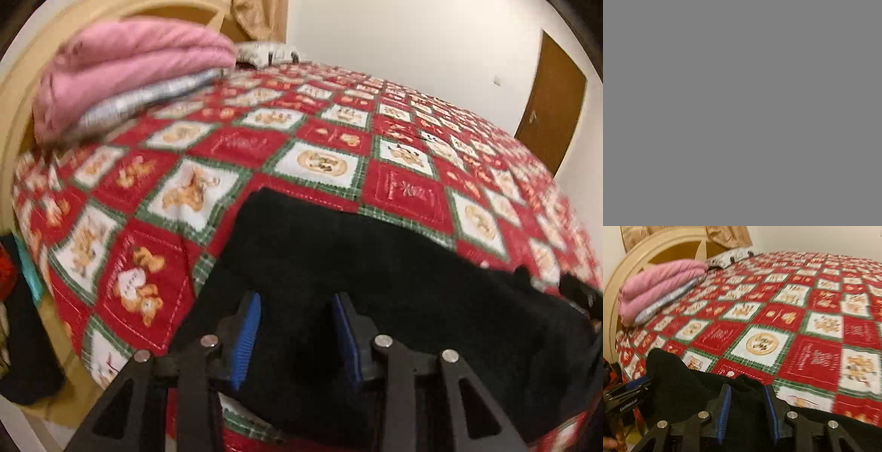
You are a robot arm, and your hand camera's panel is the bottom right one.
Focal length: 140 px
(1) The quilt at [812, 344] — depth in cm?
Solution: 20.4 cm
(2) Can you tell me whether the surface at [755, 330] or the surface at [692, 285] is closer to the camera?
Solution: the surface at [755, 330]
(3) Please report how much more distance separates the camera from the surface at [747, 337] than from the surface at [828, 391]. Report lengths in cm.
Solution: 11.0 cm
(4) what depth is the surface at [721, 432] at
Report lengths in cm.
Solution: 6.2 cm
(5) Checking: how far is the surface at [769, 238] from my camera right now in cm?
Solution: 164.2 cm
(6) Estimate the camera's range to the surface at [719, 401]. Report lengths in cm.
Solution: 8.8 cm
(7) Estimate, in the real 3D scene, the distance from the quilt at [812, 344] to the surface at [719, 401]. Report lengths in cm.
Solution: 17.7 cm
